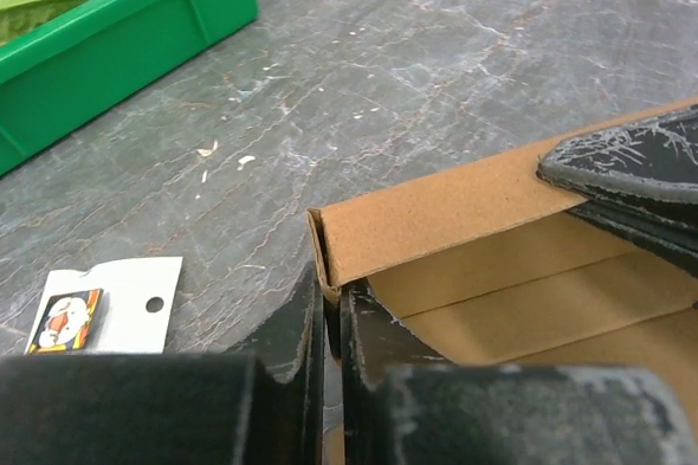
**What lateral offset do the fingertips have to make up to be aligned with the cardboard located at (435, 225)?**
right 2.5 cm

